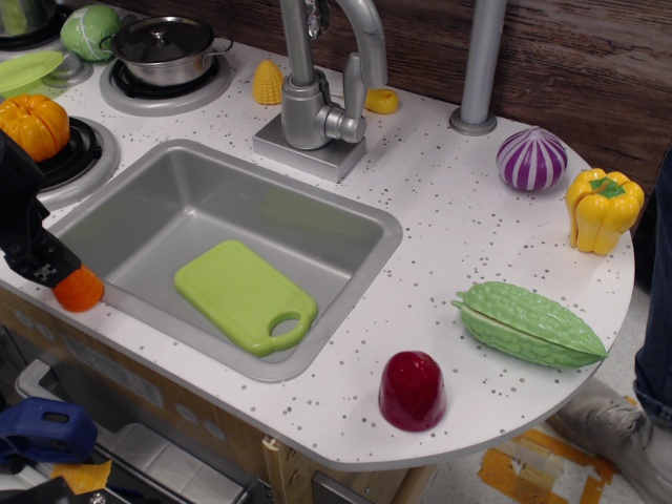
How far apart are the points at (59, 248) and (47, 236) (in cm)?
1.0
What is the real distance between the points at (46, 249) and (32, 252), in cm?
1.8
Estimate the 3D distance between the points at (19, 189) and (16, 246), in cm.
3.4
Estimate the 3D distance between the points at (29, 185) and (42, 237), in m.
0.03
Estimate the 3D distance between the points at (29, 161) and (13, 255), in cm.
5.7
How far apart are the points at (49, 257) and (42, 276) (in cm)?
1.3
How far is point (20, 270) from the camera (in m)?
0.38
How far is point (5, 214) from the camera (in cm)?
37.5
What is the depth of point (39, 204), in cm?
44.2
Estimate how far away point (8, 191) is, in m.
0.37
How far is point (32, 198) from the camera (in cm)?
37.6
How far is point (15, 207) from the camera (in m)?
0.38
